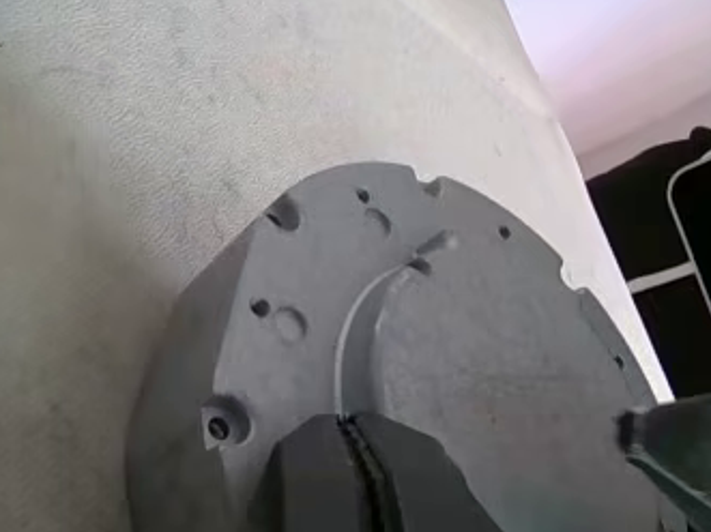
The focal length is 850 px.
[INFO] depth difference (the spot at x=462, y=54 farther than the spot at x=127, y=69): 9.1 in
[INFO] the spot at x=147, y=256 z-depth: 5.4 in
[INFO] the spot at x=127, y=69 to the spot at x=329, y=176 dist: 2.0 in
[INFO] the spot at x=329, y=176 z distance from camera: 5.2 in
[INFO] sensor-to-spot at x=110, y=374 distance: 4.7 in
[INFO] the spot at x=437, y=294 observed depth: 5.2 in
